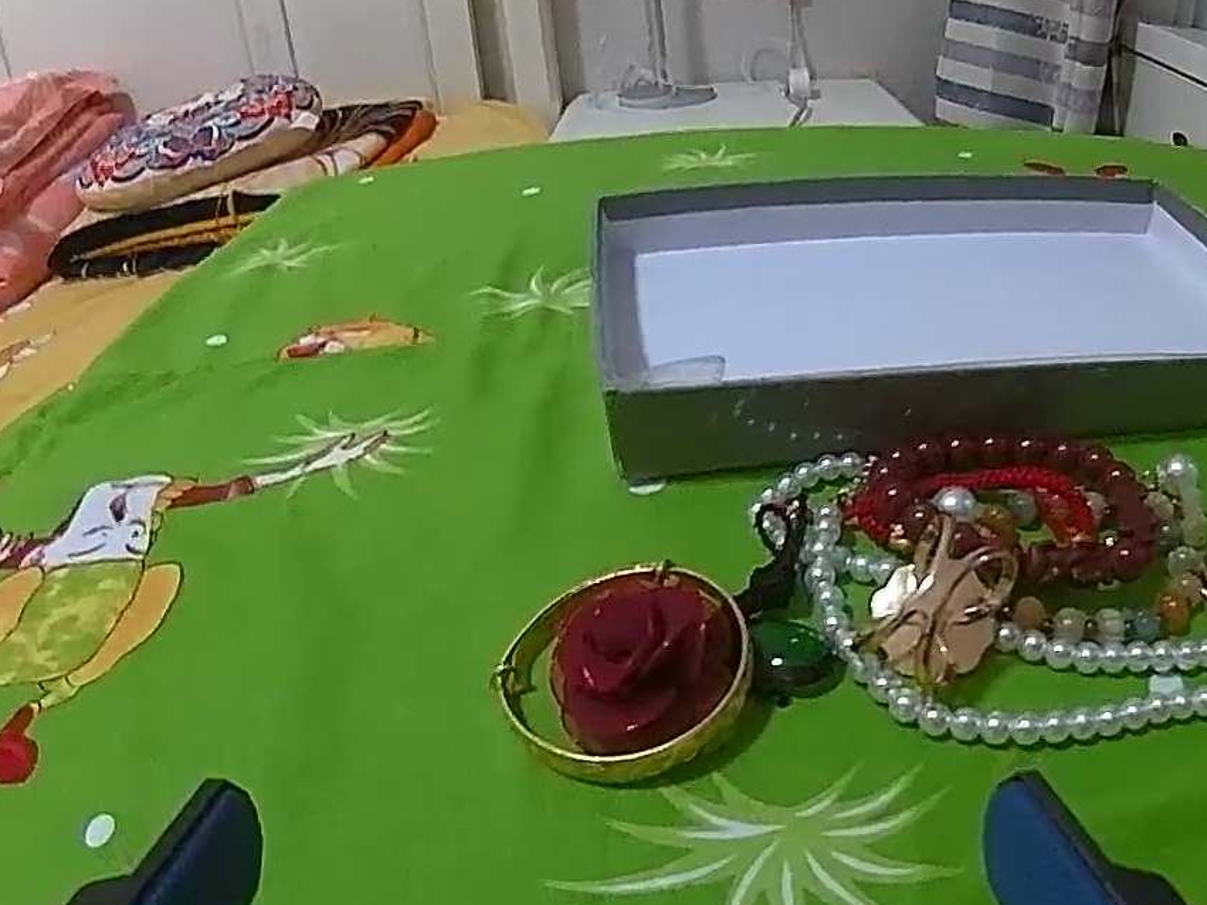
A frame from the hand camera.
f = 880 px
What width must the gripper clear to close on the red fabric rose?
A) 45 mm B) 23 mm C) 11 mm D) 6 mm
A) 45 mm
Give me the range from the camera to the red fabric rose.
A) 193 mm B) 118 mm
A) 193 mm
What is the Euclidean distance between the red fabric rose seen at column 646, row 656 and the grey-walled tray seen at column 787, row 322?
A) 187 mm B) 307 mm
A) 187 mm
